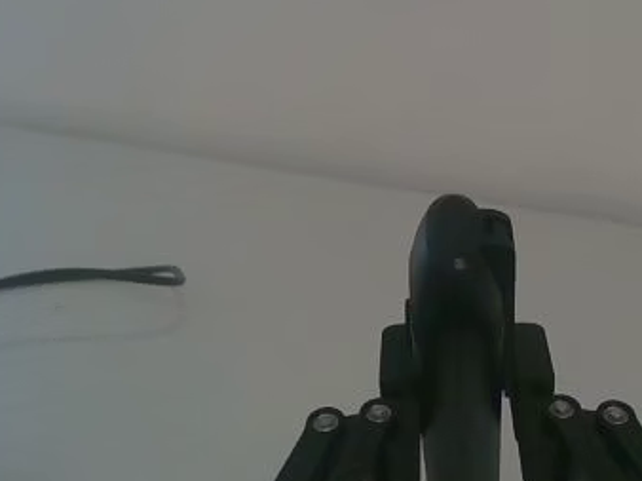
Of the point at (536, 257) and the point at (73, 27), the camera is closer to the point at (536, 257).
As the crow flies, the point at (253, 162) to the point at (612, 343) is 39 centimetres.
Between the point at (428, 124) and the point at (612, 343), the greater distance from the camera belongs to the point at (428, 124).
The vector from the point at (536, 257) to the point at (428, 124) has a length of 16 centimetres.
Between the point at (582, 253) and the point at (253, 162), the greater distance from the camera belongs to the point at (253, 162).
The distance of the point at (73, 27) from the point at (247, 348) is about 43 centimetres.
